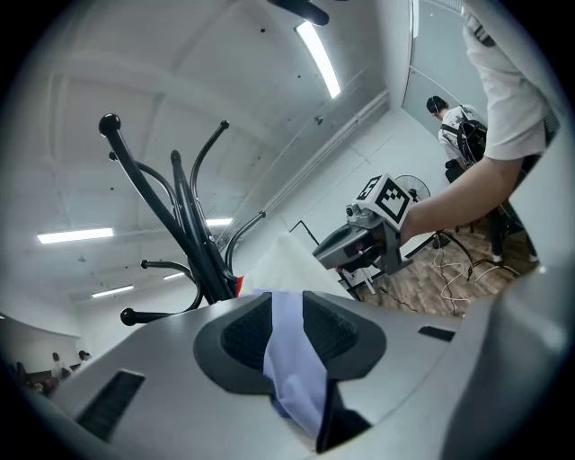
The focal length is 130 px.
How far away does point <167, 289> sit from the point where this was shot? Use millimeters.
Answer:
3536 millimeters
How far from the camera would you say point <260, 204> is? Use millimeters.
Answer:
3822 millimeters
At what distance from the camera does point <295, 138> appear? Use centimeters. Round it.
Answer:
210 centimeters
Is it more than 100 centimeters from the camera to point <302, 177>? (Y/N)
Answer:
Y
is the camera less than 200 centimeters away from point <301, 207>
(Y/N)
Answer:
N
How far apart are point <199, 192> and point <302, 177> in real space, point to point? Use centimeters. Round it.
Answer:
230 centimeters
